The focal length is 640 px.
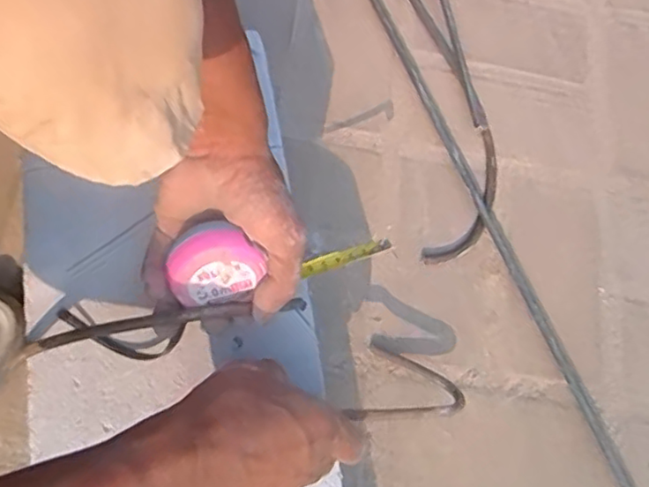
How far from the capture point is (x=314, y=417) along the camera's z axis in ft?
1.206

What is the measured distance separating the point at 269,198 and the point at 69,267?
0.177 metres

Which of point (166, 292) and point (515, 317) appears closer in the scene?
point (166, 292)

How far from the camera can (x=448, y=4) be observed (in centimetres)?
67.4

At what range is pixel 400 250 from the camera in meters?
0.588

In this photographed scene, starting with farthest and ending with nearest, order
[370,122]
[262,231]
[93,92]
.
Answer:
[370,122] > [262,231] > [93,92]

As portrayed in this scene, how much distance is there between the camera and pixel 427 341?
0.563 meters

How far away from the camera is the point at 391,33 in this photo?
0.657 metres

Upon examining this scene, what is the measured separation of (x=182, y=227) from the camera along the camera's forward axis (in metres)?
0.431

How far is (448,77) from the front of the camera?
2.133 feet

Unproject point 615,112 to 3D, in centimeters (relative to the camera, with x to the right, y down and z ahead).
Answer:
(30.1, -13.6, 67.1)

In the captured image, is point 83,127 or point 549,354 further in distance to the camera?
point 549,354

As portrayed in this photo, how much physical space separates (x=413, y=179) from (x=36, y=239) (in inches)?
13.24

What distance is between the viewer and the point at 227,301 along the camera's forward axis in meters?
0.421

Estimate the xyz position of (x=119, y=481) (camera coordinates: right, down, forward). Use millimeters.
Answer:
(-96, 111, 295)

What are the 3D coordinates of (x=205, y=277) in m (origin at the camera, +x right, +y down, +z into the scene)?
(-0.076, 0.022, 0.404)

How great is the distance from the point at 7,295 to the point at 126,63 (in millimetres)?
351

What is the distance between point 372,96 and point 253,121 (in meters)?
0.267

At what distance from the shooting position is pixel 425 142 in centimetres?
62.6

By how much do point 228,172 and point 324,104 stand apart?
0.869ft

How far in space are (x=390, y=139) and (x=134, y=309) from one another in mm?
298

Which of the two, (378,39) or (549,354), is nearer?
(549,354)

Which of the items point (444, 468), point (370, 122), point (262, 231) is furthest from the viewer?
point (370, 122)
